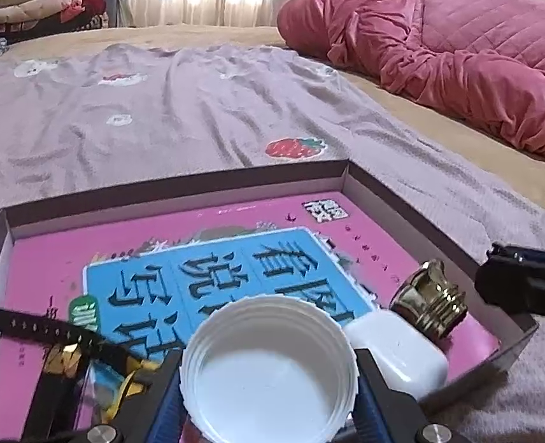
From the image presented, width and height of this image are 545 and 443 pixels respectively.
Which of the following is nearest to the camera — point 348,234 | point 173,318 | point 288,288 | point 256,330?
point 256,330

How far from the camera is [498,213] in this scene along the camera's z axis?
0.371 m

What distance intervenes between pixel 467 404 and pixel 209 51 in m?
0.960

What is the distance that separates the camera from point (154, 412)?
0.081m

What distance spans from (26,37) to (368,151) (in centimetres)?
167.7

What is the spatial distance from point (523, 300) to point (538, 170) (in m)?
0.580

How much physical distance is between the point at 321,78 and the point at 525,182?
0.397 m

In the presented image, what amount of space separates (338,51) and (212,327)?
0.929 meters

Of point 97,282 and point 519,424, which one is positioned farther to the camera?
point 97,282

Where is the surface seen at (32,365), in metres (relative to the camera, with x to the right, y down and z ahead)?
(-0.128, 0.074, 0.169)

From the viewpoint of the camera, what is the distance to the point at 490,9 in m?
0.771

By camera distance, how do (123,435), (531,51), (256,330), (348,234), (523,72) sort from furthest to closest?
(531,51) > (523,72) > (348,234) > (256,330) > (123,435)

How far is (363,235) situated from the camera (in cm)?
29.8

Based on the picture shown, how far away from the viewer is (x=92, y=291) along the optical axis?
22.2cm

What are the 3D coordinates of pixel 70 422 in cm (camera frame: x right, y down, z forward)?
(-8.5, 8.2, 13.2)

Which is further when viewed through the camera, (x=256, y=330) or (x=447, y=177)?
(x=447, y=177)

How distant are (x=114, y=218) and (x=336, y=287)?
17.3cm

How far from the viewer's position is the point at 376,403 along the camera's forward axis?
86 mm

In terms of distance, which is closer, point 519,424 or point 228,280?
point 519,424

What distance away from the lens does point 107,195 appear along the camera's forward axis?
0.278 metres

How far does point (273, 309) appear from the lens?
0.377ft

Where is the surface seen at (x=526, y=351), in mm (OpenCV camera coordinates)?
(170, 82, 210)

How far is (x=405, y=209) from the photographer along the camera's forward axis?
29.1cm
